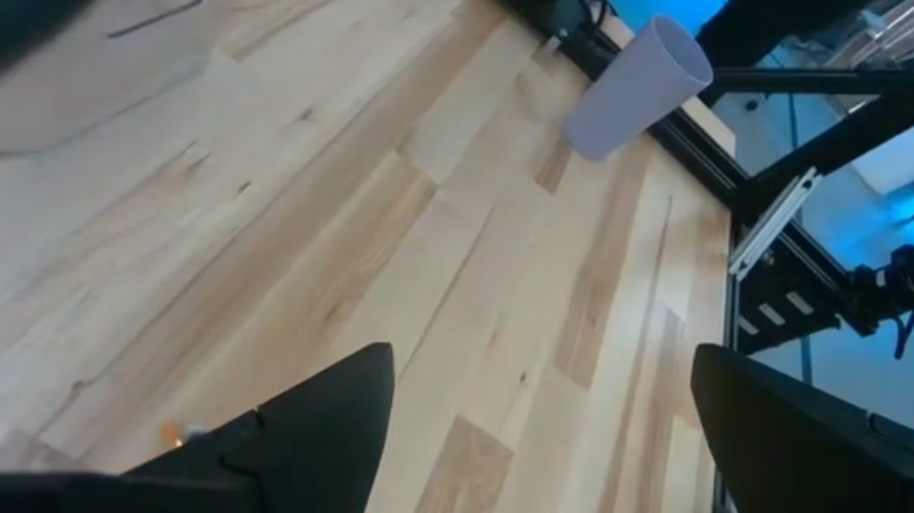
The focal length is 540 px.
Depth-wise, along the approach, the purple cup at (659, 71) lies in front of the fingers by 0.389 m.
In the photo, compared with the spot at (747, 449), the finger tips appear higher.
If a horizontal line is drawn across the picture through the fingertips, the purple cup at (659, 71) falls above it.
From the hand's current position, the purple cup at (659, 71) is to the right.
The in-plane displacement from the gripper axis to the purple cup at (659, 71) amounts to 0.119 m right and 0.056 m up.
